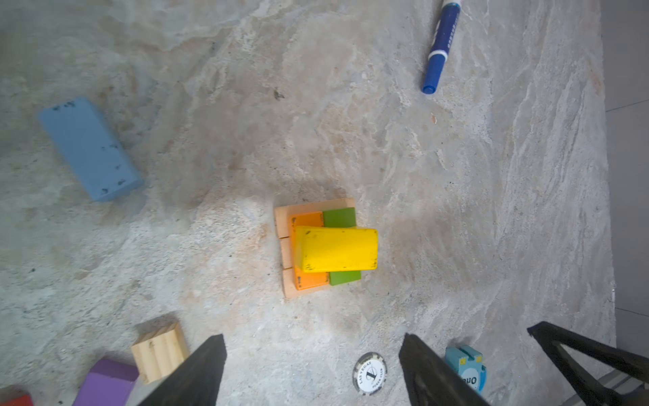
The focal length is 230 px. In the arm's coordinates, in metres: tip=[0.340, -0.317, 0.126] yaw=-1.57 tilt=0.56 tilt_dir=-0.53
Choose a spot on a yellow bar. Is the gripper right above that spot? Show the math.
Yellow bar: at (337, 249)
Spot straight below the gripper: (271, 277)
Offset right in the image: about 0.038 m
Offset up in the image: about 0.029 m
Image right, in the arm's axes = (cos(yaw), sin(yaw)) = (cos(-1.57), sin(-1.57)) = (0.001, -1.000)
Image up, in the arm's axes = (-sin(yaw), cos(yaw)) = (1.000, 0.001)
Move = offset right * image right + offset up * image up = 0.038 * (0.001, -1.000) + 0.029 * (1.000, 0.001) = (0.029, -0.038) m
Goal = tip + move = (0.340, -0.317) + (0.029, -0.038) = (0.369, -0.355) m
Distance to move = sqrt(0.029^2 + (-0.038)^2) = 0.048 m
Lined up (within 0.02 m)? 0.048 >= 0.02, so no
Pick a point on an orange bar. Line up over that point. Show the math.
Orange bar: at (308, 219)
Spot straight below the gripper: (271, 277)
Offset right in the image: about 0.026 m
Offset up in the image: about 0.049 m
Image right, in the arm's axes = (cos(yaw), sin(yaw)) = (cos(-1.57), sin(-1.57)) = (0.001, -1.000)
Image up, in the arm's axes = (-sin(yaw), cos(yaw)) = (1.000, 0.001)
Move = offset right * image right + offset up * image up = 0.026 * (0.001, -1.000) + 0.049 * (1.000, 0.001) = (0.049, -0.026) m
Goal = tip + move = (0.340, -0.317) + (0.049, -0.026) = (0.389, -0.343) m
Distance to move = sqrt(0.049^2 + (-0.026)^2) = 0.055 m
Lined up before the move (within 0.02 m)? 0.055 >= 0.02, so no
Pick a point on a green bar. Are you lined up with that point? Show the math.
Green bar: at (339, 217)
Spot straight below the gripper: (271, 277)
Offset right in the image: about 0.053 m
Offset up in the image: about 0.050 m
Image right, in the arm's axes = (cos(yaw), sin(yaw)) = (cos(-1.57), sin(-1.57)) = (0.001, -1.000)
Image up, in the arm's axes = (-sin(yaw), cos(yaw)) = (1.000, 0.001)
Move = offset right * image right + offset up * image up = 0.053 * (0.001, -1.000) + 0.050 * (1.000, 0.001) = (0.050, -0.053) m
Goal = tip + move = (0.340, -0.317) + (0.050, -0.053) = (0.390, -0.370) m
Distance to move = sqrt(0.050^2 + (-0.053)^2) = 0.073 m
Lined up (within 0.02 m)? 0.073 >= 0.02, so no
